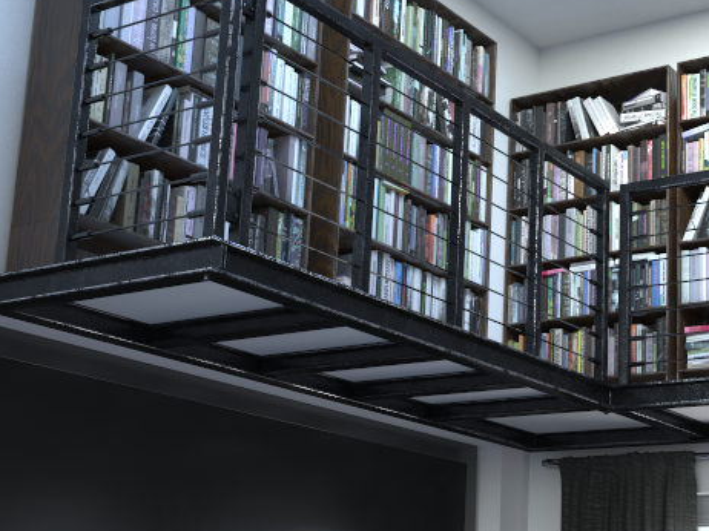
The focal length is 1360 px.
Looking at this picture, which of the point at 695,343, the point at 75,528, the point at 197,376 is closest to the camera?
the point at 75,528

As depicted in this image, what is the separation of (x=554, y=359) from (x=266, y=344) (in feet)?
6.31

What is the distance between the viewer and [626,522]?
598 centimetres

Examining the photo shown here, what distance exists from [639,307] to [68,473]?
2.72 metres

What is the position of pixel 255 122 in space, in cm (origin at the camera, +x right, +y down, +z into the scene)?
(-27, -39, 377)

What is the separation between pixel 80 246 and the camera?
14.4 feet

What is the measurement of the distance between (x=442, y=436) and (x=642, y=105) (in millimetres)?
1796

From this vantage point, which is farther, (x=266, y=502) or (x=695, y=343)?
(x=695, y=343)

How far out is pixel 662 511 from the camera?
231 inches

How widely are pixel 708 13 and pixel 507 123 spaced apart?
211cm

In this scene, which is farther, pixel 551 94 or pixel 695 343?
pixel 551 94

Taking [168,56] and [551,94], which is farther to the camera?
[551,94]

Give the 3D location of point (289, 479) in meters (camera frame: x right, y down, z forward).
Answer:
(-0.25, 0.83, 5.27)

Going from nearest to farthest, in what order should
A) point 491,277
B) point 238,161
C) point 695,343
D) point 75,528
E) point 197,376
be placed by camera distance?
point 238,161
point 75,528
point 197,376
point 695,343
point 491,277

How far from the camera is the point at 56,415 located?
4.44 metres

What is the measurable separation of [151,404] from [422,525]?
167cm

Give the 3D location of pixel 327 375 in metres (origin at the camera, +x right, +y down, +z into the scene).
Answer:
(-0.10, 0.42, 5.22)

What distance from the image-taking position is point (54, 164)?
4.18 metres

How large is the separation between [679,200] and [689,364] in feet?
2.49

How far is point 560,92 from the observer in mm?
6586

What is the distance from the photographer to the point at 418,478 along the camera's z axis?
594cm

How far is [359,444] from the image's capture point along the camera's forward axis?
565cm

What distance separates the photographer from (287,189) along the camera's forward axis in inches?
192
